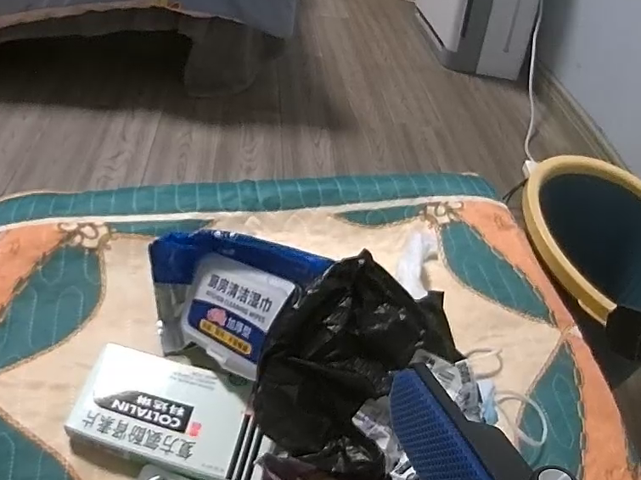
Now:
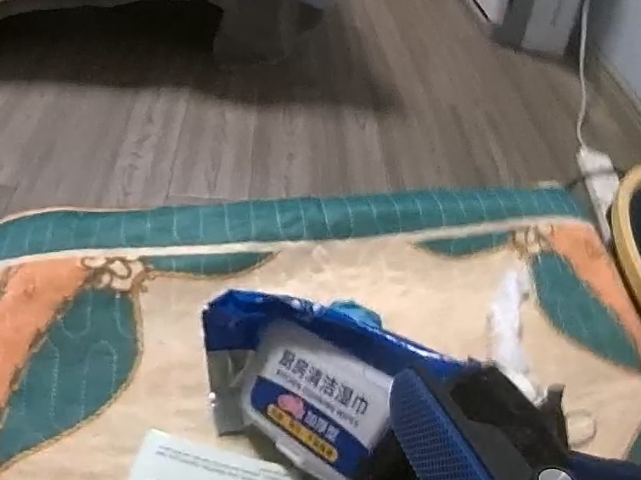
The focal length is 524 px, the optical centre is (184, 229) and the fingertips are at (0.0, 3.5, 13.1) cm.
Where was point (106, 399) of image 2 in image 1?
[73, 328]
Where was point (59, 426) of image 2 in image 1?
[34, 349]
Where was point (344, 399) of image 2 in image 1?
[254, 302]
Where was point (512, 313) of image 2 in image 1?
[415, 264]
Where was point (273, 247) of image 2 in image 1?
[214, 216]
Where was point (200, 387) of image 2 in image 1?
[150, 320]
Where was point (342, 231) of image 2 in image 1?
[272, 204]
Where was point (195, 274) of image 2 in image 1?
[150, 235]
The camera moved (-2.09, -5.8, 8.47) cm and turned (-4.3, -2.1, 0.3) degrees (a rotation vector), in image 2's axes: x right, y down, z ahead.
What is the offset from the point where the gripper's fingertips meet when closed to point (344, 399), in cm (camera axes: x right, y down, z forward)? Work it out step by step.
Same point in image 1: (254, 302)
Lens distortion: too large to triangulate
Depth ≈ 22.5 cm
Right of the camera ≈ 7.4 cm
Down from the camera ≈ 7.9 cm
Offset = (right, down, depth) - fingertips = (7.4, 7.9, 22.5) - (0.0, 3.5, 13.1) = (7.4, 4.4, 9.4) cm
If I closed now, would that point be between the fingertips? no
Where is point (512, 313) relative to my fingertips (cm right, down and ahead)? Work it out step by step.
Same point in image 1: (415, 264)
Lens distortion: too large to triangulate
Depth ≈ 28.9 cm
Right of the camera ≈ 21.4 cm
Down from the camera ≈ 5.5 cm
Offset = (right, down, depth) - fingertips = (21.4, 5.5, 28.9) - (0.0, 3.5, 13.1) = (21.4, 2.0, 15.8) cm
If I closed now, would that point be between the fingertips? no
